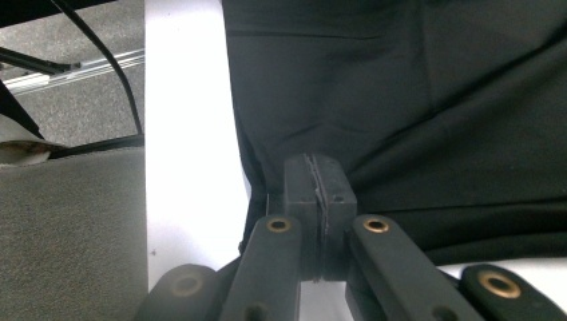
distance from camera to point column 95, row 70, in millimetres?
1111 mm
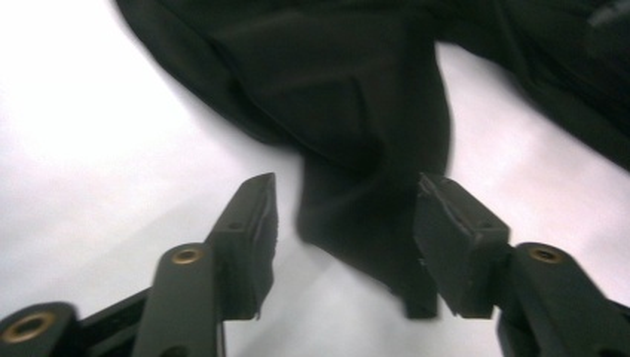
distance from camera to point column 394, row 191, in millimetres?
138 mm
